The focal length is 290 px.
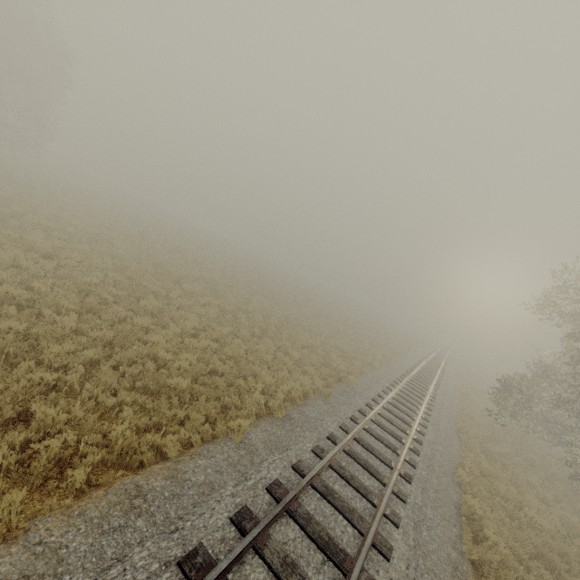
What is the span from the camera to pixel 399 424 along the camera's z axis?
472 inches

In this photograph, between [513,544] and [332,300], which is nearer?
[513,544]

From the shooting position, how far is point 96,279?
39.5ft

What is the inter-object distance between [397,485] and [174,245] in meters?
26.7

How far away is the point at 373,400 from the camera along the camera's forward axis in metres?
13.3

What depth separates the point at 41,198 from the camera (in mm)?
21250

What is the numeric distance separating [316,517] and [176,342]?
720cm

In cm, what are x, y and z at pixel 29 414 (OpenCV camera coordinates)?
(-516, 247, 574)

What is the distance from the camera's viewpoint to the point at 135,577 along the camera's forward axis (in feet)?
12.1

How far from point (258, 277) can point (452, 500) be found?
96.1 feet

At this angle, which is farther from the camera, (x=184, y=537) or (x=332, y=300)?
(x=332, y=300)

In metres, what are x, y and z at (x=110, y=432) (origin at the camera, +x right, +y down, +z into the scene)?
(-3.90, 3.10, 6.29)

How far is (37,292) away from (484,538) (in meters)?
15.9

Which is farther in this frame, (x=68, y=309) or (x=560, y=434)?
(x=560, y=434)

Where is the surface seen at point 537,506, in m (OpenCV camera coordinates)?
(10.10, 8.80, 11.81)

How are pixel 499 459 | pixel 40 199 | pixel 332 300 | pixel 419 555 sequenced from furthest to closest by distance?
pixel 332 300 → pixel 40 199 → pixel 499 459 → pixel 419 555

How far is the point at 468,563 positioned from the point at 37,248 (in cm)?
1824

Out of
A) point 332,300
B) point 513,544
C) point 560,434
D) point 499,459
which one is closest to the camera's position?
point 513,544

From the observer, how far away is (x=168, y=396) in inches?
315
